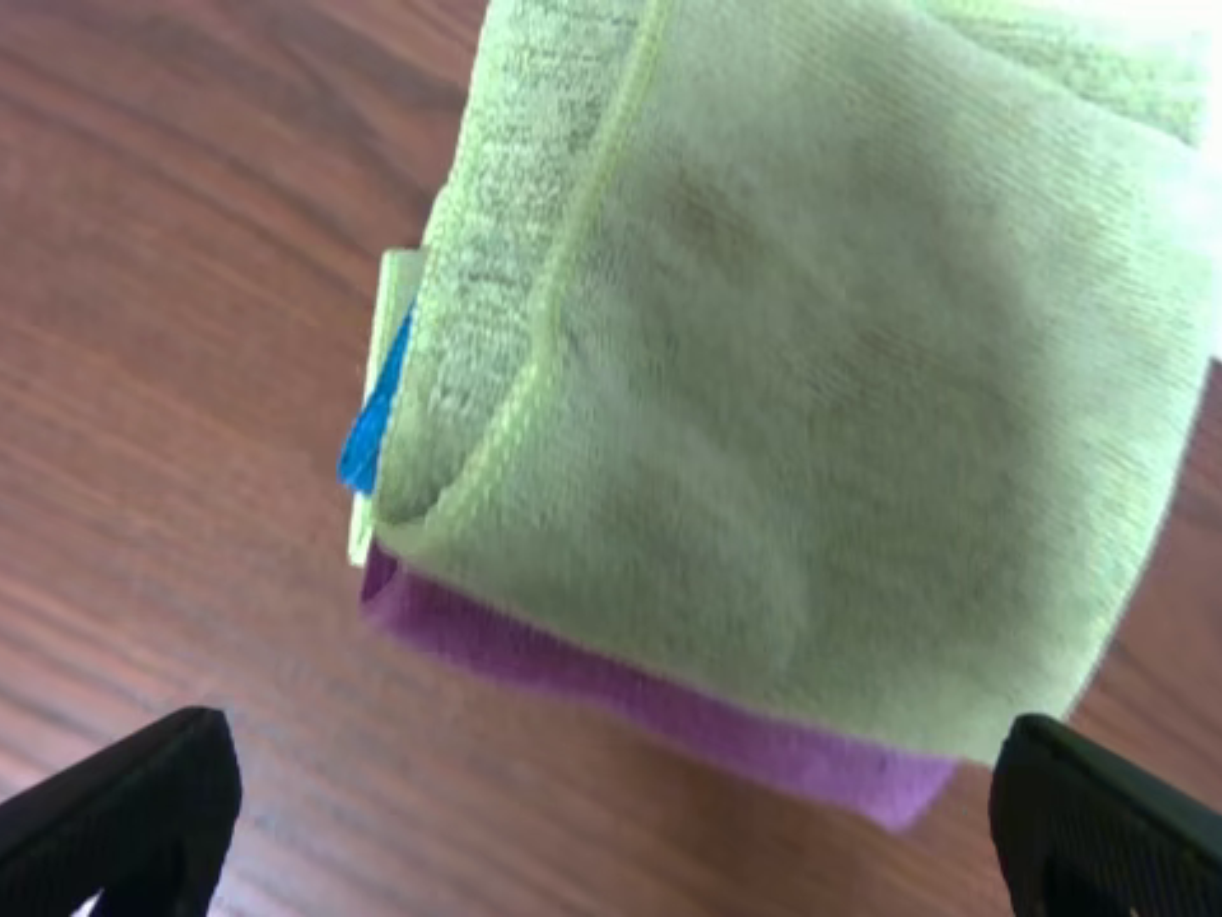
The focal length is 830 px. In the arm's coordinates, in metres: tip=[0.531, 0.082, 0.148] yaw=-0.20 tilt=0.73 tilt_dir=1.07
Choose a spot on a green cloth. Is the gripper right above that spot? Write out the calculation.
Green cloth: at (813, 345)
Going straight down, the gripper lands at: (464, 693)
Gap right in the picture ≈ 0.047 m
Gap up in the picture ≈ 0.068 m
Picture right, in the arm's axes = (cos(yaw), sin(yaw)) = (cos(-0.20), sin(-0.20)) = (0.980, -0.199)
Picture up, in the arm's axes = (-sin(yaw), cos(yaw)) = (0.199, 0.980)
Move = gap right * picture right + gap up * picture up = 0.047 * (0.980, -0.199) + 0.068 * (0.199, 0.980) = (0.060, 0.057) m
New position = tip + move = (0.531, 0.082) + (0.060, 0.057) = (0.591, 0.139) m
Distance to move = sqrt(0.060^2 + 0.057^2) = 0.083 m
Lined up (within 0.02 m)? 0.083 >= 0.02, so no
